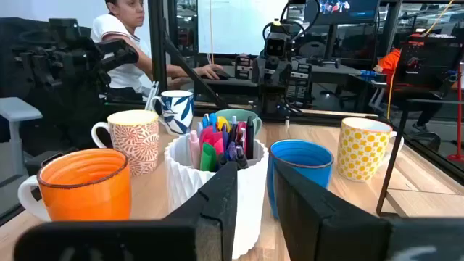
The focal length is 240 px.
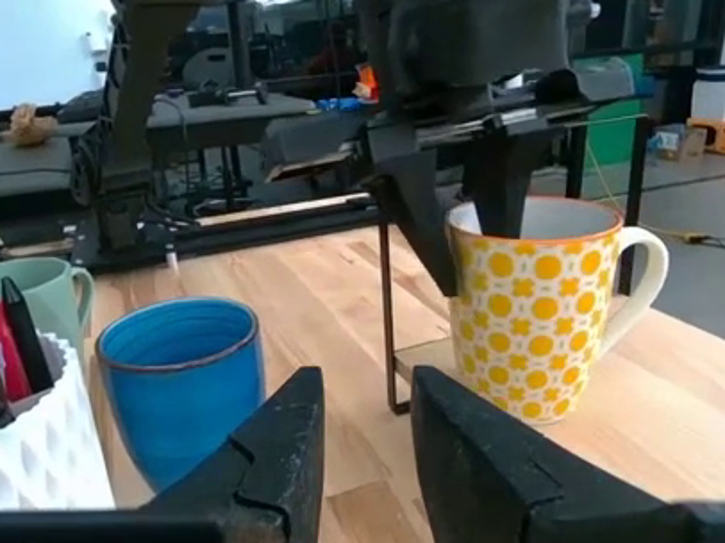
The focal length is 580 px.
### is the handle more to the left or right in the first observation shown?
left

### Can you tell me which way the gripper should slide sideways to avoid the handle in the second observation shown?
left

